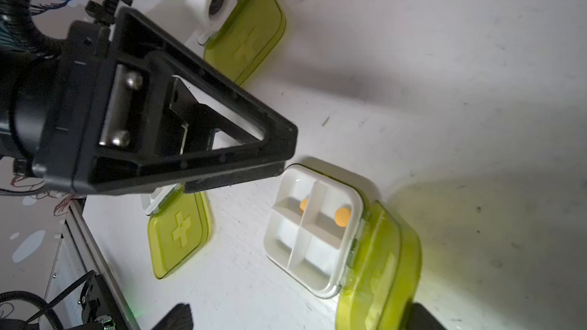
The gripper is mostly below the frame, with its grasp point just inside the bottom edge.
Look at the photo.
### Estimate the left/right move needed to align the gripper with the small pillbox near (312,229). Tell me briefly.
0.9 centimeters right.

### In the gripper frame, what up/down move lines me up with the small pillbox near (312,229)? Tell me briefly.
Shift 3.0 centimeters down.

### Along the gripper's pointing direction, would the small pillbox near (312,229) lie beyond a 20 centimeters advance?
No

